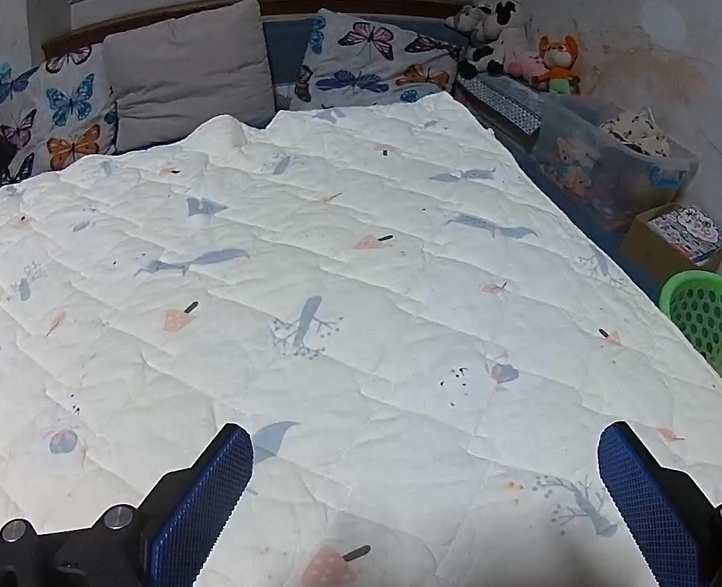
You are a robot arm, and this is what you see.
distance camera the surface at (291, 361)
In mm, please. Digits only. 283
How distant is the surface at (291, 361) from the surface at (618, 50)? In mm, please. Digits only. 1425
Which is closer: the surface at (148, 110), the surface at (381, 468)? surface at (381, 468)
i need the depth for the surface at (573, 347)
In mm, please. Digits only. 297
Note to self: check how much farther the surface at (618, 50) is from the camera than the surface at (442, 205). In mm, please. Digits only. 605
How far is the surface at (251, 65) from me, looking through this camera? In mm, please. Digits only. 1348
